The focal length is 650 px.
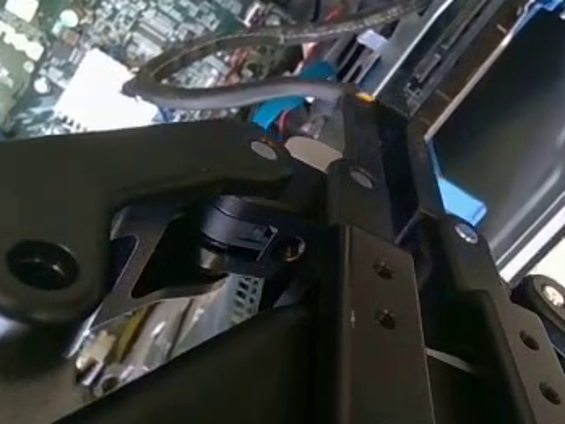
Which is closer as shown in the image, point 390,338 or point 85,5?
point 390,338

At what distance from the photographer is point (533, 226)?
21.0 cm

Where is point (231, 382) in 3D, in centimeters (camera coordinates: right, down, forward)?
(-0.6, 2.0, 7.7)

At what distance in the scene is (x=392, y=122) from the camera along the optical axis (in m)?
0.153

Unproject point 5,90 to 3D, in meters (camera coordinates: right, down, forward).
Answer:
(-0.147, -0.066, 0.357)

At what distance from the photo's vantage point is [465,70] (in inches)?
7.68

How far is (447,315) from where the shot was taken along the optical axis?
0.346 feet

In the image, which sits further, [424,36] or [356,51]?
[356,51]

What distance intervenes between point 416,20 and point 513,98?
0.084 metres

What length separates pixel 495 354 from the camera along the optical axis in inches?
3.48

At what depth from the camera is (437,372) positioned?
90mm

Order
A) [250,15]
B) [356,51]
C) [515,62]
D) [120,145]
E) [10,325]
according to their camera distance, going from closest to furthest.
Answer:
[10,325] < [120,145] < [356,51] < [515,62] < [250,15]

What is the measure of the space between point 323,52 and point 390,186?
0.147 metres

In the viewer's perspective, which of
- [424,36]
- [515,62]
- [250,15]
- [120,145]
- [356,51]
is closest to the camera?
[120,145]

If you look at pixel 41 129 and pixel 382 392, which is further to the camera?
pixel 41 129

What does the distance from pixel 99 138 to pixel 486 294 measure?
0.064 meters

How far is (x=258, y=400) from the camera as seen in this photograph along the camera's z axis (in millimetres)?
76

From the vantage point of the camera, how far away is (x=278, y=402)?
0.253 ft

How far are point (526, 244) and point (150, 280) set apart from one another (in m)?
0.141

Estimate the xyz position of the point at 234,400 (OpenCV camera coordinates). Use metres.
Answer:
(-0.005, 0.021, 0.075)

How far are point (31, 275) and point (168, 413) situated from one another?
2.2cm

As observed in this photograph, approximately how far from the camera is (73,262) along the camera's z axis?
0.076 meters

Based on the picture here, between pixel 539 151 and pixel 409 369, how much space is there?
18.0 cm
